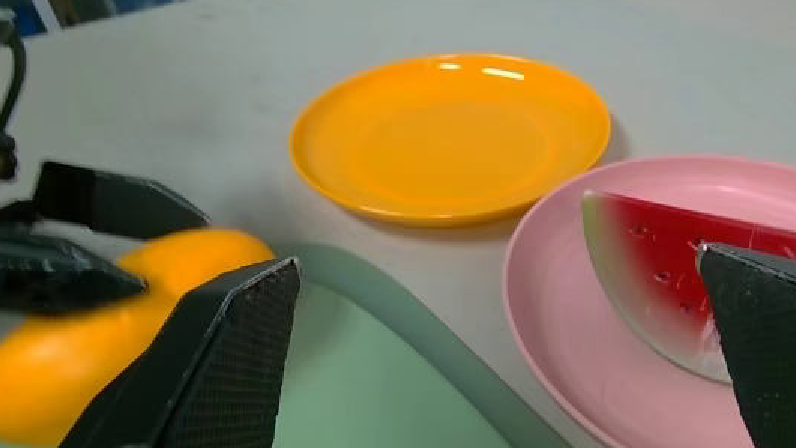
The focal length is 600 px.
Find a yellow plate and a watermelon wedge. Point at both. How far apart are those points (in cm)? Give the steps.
Yellow plate: pixel (457, 137), depth ~ 38.9 cm
Watermelon wedge: pixel (643, 242), depth ~ 24.2 cm
Difference in the image plane ~ 9.9 cm
Depth difference = 38.9 - 24.2 = 14.7 cm
Straight-line distance = sqrt(difference in the image plane**2 + depth difference**2) = sqrt(9.9**2 + 14.7**2) = 17.7 cm
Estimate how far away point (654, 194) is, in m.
0.311
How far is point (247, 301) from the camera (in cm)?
7.9
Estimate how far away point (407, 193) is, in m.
0.344
